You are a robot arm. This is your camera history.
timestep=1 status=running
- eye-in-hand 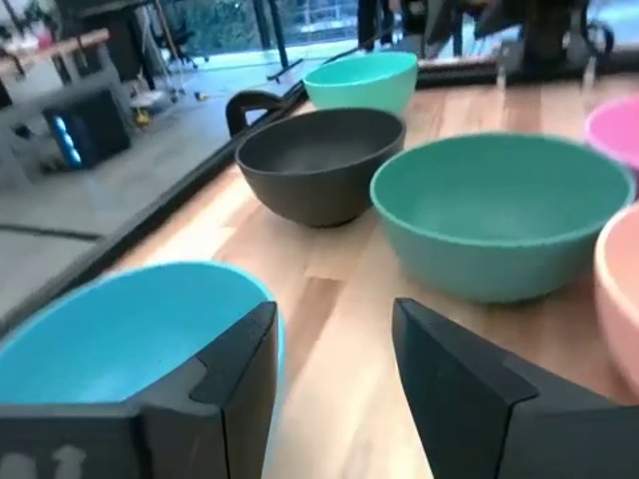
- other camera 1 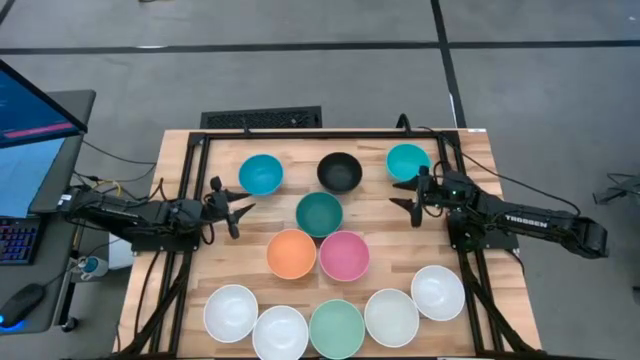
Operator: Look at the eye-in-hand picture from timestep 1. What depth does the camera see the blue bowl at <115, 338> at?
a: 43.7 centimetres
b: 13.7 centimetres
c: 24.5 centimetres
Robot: c: 24.5 centimetres
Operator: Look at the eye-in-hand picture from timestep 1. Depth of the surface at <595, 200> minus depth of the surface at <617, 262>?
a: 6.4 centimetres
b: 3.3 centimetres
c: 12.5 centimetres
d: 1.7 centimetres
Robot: a: 6.4 centimetres
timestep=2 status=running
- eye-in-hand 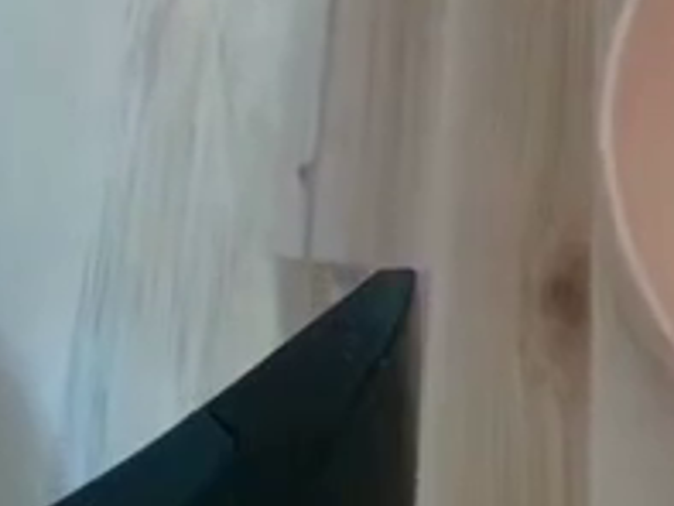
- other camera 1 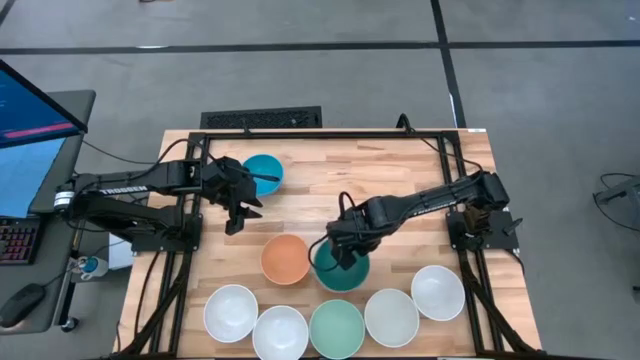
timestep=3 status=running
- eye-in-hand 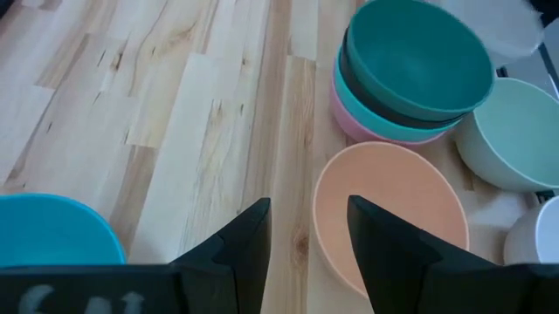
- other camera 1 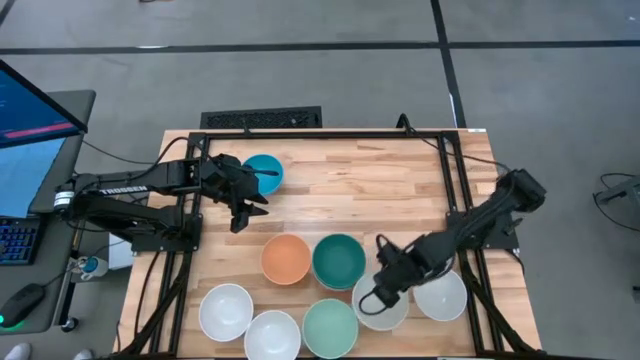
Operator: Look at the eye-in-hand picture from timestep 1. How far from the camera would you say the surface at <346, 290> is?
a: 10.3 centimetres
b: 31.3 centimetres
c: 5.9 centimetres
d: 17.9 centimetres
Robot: b: 31.3 centimetres
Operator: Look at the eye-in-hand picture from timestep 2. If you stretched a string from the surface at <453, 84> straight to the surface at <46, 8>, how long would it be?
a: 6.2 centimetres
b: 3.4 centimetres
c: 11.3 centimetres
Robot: c: 11.3 centimetres
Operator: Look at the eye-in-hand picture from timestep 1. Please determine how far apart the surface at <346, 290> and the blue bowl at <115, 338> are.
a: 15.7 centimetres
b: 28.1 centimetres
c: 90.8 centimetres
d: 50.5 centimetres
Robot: a: 15.7 centimetres
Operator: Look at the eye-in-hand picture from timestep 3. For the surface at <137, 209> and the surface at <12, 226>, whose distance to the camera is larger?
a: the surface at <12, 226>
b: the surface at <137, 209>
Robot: b: the surface at <137, 209>
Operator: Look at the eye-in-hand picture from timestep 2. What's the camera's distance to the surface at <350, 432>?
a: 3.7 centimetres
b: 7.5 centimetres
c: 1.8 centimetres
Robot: b: 7.5 centimetres
